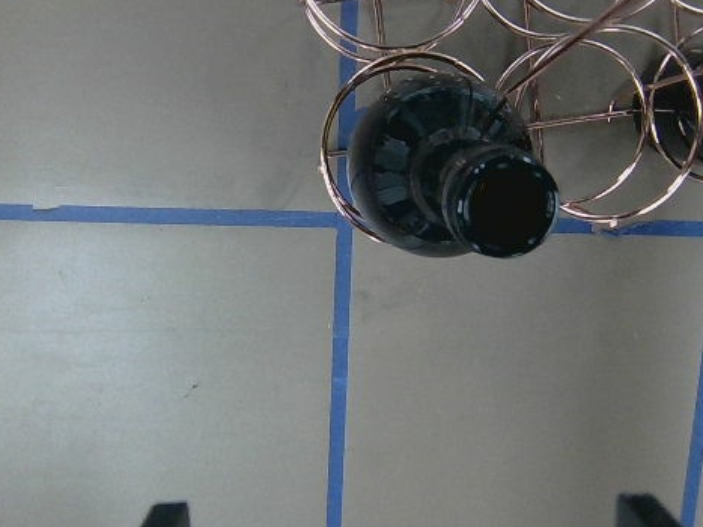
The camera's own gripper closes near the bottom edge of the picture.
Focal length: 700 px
Should the end effector go left or right so it's aligned with the bottle located at column 444, row 176? Format: JSON -> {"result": "right"}
What's the forward offset of the bottle located at column 444, row 176 from the fingertips along the tool axis (centimeters)? Format: JSON -> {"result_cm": 5}
